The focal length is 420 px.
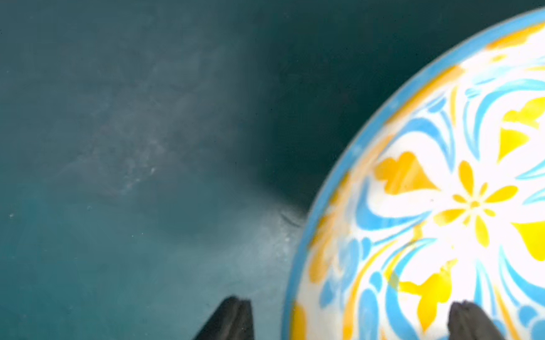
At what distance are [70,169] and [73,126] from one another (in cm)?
1.2

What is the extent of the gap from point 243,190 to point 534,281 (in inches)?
3.72

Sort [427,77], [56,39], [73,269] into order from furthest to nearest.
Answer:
[73,269]
[56,39]
[427,77]

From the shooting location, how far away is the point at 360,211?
0.115 meters

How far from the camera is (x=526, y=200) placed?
0.122 metres

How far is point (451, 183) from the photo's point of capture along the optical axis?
121mm

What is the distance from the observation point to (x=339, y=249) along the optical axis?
107 mm

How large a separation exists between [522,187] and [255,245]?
85 mm

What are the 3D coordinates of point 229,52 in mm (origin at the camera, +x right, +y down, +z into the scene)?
(-12, -32, 122)

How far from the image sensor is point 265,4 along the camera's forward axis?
0.116 metres

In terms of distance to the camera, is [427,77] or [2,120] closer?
[427,77]

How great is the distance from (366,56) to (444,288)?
2.81 inches

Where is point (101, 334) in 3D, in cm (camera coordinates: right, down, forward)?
(-5.0, 4.5, 15.4)

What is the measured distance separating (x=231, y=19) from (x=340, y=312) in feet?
0.256

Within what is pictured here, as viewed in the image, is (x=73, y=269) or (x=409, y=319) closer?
(x=409, y=319)

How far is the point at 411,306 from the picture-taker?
128 millimetres

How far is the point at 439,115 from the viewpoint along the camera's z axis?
0.359ft

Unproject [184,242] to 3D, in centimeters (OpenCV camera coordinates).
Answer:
(-2.5, 1.9, 14.3)

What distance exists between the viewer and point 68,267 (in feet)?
0.479

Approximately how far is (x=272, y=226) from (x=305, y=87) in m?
0.043

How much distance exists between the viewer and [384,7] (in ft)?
0.376

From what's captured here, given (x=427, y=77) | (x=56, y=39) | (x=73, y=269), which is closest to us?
(x=427, y=77)

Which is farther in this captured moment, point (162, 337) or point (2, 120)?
point (162, 337)
